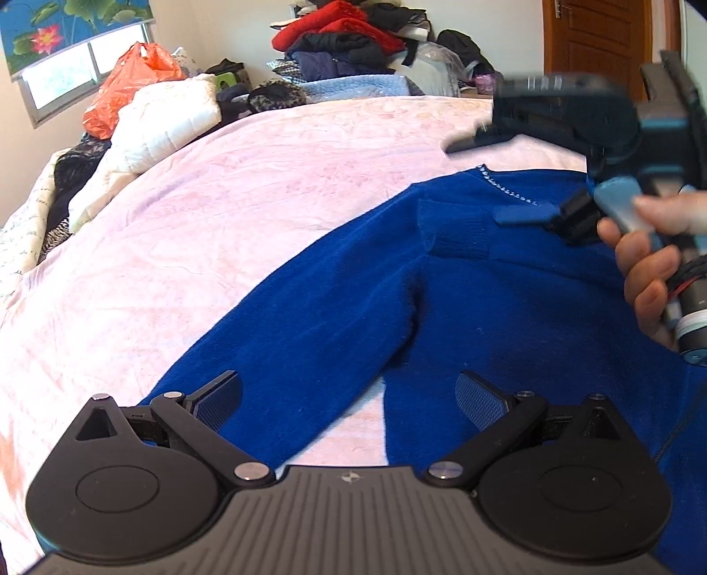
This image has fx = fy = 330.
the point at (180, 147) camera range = 63.4 centimetres
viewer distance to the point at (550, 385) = 16.9 centimetres
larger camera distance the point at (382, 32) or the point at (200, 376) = the point at (382, 32)
